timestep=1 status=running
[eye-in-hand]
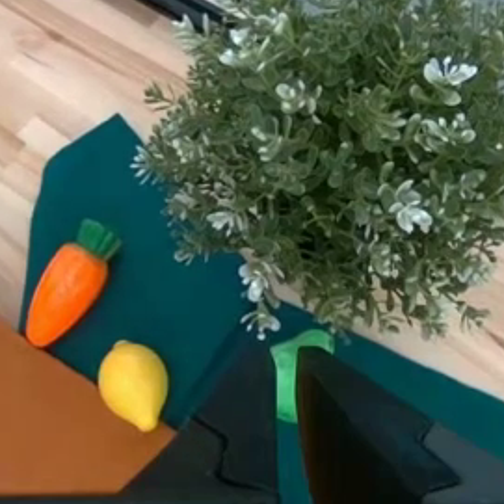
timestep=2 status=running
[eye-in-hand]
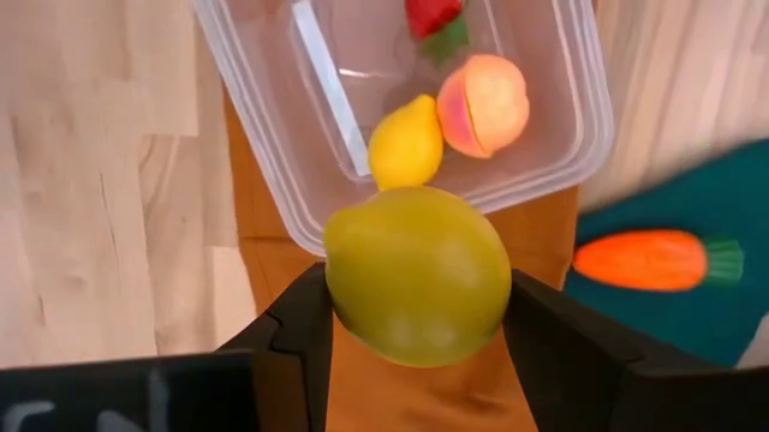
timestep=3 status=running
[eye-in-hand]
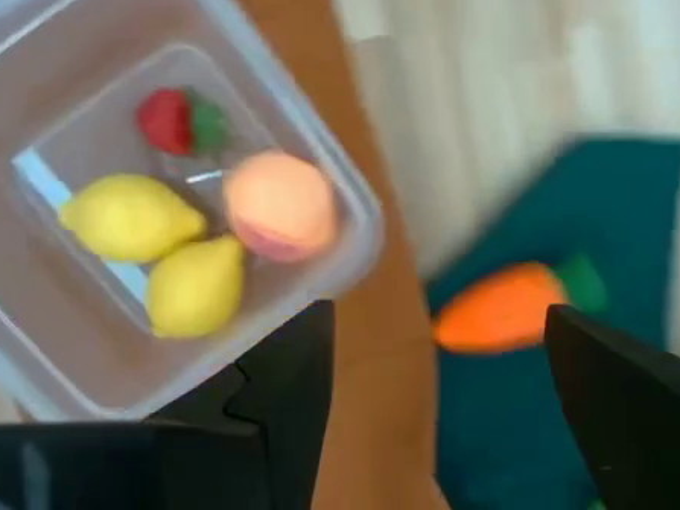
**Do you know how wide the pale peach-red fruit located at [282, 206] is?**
approx. 50 mm

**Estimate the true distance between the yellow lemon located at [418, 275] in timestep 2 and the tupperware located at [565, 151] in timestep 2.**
approx. 158 mm

